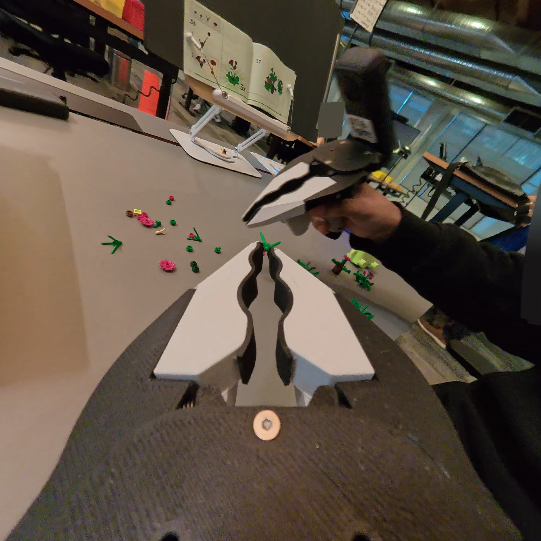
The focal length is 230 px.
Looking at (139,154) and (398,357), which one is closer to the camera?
(398,357)

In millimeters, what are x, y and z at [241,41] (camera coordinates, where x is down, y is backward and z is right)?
(-435, -430, -56)

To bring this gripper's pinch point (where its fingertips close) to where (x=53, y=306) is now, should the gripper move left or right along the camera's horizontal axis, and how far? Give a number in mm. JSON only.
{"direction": "left", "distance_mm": 156}

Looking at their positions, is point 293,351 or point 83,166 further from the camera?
point 83,166

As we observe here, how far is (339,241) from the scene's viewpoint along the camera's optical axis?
0.581 metres

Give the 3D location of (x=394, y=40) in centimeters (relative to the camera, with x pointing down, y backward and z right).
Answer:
(-471.6, -465.9, 254.8)

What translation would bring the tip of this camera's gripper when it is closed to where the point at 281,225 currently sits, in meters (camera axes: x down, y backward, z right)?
(-0.080, -0.322, 0.023)

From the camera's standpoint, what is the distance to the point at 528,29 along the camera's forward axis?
321.6 cm

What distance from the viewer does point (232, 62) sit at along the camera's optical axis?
43.4 centimetres

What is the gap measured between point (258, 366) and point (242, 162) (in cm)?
61.4

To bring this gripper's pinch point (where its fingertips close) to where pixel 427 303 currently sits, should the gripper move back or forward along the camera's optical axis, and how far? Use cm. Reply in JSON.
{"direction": "forward", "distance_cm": 40.3}

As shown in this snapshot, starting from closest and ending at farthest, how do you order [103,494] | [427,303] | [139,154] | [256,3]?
[103,494] → [139,154] → [256,3] → [427,303]

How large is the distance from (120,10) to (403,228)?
1.791 m

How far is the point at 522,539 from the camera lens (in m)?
0.158

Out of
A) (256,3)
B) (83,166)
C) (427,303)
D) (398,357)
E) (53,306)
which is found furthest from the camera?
(427,303)

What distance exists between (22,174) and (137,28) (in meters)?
1.612

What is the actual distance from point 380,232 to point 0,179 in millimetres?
415

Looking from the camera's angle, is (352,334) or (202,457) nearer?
(202,457)

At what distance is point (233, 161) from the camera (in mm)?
619

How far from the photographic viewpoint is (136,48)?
4.177 ft

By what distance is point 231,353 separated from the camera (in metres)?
0.070

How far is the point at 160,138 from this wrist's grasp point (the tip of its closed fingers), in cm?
52.0

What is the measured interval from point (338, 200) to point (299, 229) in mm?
55

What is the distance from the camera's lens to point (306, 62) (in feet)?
1.799

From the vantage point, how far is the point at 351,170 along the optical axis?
0.771 feet

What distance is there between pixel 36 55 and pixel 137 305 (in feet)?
7.628

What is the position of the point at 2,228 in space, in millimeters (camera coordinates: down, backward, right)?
(-34, -186, -220)
